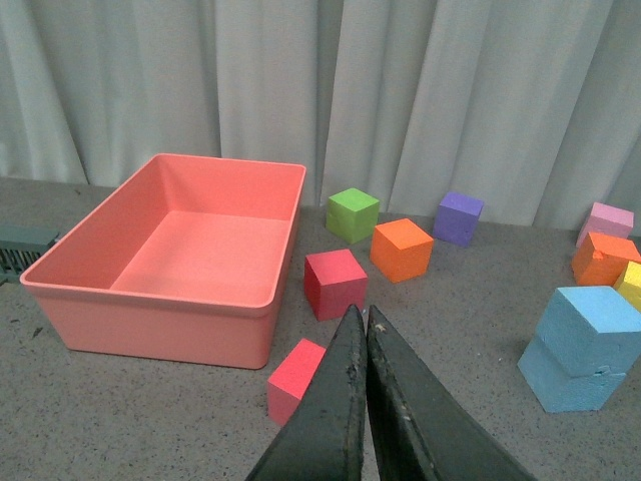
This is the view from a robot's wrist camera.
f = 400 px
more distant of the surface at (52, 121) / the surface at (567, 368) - The surface at (52, 121)
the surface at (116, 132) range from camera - 0.708 m
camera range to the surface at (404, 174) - 0.676 m
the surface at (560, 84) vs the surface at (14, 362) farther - The surface at (560, 84)
